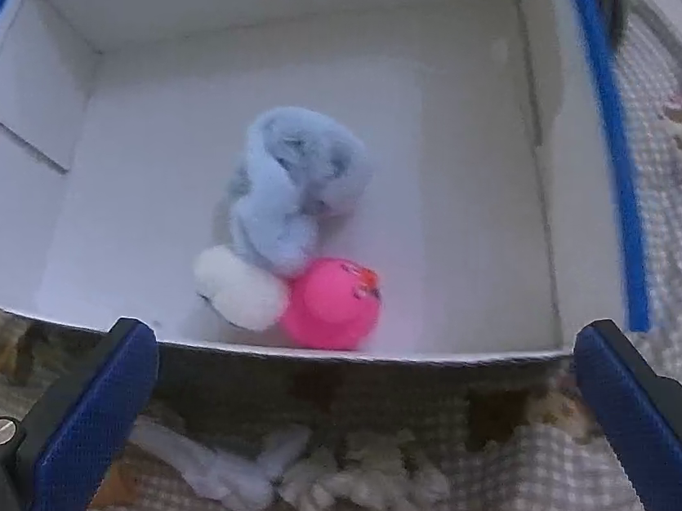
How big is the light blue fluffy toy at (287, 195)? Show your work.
Physical span ~ 7.2 cm
Edge pixels: (253, 263), (327, 116)
Span in pixels = sqrt((327 - 253)**2 + (263 - 116)**2) = 165 px
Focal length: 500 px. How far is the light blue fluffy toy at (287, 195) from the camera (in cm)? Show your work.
Distance from the camera = focal length * physical span / span in pixels = 500 * 7.2 / 165 = 21.8 cm
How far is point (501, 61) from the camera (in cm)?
28.5
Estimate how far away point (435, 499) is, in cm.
17.2
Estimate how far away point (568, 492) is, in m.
0.155
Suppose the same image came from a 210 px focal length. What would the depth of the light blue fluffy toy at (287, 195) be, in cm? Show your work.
Distance from the camera = focal length * physical span / span in pixels = 210 * 7.2 / 165 = 9.2 cm
